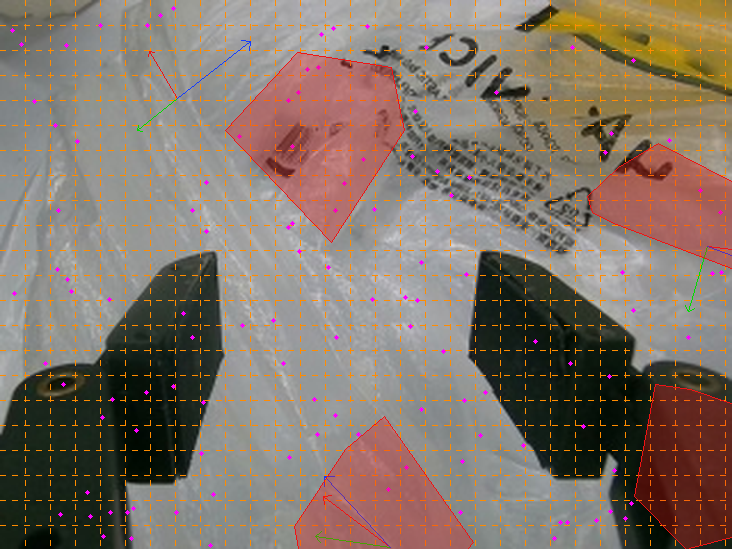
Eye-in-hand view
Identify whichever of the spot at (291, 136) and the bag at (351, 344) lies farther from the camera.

the spot at (291, 136)

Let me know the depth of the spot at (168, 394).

approximately 7 centimeters

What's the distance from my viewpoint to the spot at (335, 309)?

approximately 17 centimeters

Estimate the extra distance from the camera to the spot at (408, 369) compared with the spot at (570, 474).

approximately 8 centimeters

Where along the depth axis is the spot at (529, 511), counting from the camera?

approximately 14 centimeters

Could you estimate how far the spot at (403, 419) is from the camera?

approximately 15 centimeters

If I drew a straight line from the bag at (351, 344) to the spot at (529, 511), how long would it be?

approximately 7 centimeters

